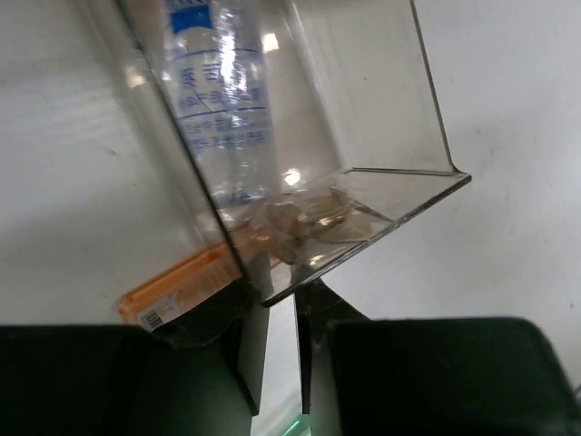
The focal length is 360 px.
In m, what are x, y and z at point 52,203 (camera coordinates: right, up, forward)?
(-0.087, 0.007, 0.128)

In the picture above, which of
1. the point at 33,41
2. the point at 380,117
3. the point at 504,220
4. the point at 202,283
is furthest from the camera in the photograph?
the point at 504,220

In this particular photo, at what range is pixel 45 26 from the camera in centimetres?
12.0

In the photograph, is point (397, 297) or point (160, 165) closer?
point (160, 165)

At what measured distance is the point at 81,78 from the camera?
126 mm

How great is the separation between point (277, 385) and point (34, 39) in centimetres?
17.5

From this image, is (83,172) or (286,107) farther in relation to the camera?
(286,107)

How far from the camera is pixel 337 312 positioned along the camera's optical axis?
3.34 inches

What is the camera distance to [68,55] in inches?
4.87

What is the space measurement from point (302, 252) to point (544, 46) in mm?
227

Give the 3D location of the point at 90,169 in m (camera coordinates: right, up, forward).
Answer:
(-0.076, 0.020, 0.131)

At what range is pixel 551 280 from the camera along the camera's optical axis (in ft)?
0.884

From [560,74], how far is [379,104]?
15.5 cm

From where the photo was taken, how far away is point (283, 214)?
0.489 feet

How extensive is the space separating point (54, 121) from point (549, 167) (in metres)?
0.294

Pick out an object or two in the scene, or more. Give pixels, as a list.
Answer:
- clear bottle (222, 99)
- clear drawer (381, 118)

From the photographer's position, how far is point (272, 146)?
0.157 metres

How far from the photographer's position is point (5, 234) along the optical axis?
123 millimetres
